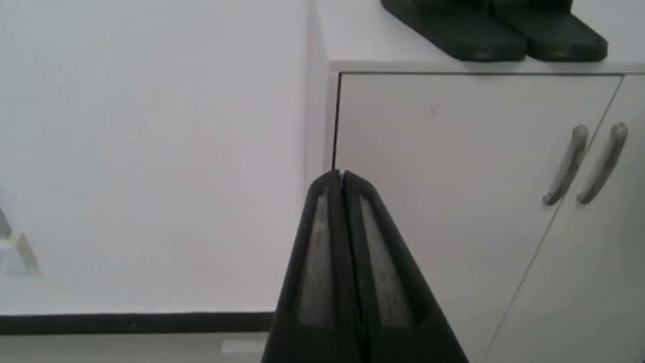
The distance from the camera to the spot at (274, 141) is 60.0 cm.
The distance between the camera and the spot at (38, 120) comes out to 55.9 cm.
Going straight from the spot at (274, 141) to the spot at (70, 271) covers 41.4 cm.
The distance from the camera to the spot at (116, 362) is 76.2 cm.
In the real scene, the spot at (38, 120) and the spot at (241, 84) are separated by 26.2 cm, point to point.
